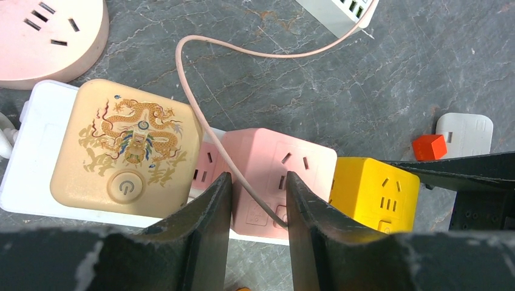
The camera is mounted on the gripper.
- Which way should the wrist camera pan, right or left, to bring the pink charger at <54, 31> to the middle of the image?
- left
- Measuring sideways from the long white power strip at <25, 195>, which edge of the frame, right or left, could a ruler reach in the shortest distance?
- left
